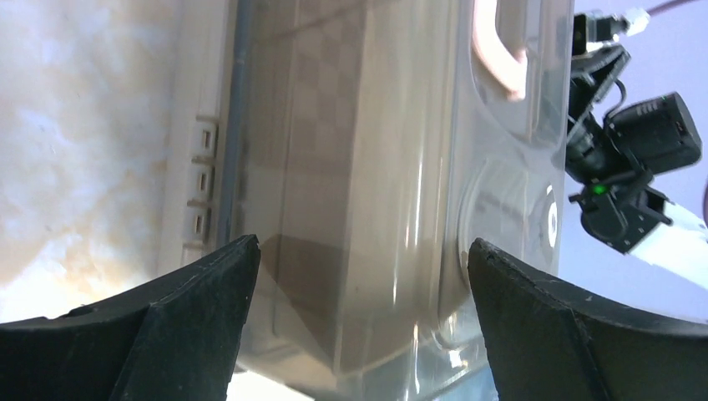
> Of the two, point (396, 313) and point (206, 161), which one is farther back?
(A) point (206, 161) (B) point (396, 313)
(A) point (206, 161)
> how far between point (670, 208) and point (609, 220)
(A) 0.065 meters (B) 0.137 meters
(A) 0.065 meters
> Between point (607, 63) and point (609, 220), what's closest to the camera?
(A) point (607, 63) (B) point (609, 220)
(A) point (607, 63)
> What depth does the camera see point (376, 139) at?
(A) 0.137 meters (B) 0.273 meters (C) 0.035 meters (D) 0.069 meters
(A) 0.137 meters
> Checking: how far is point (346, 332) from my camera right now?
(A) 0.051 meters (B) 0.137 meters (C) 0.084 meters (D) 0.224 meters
(B) 0.137 meters
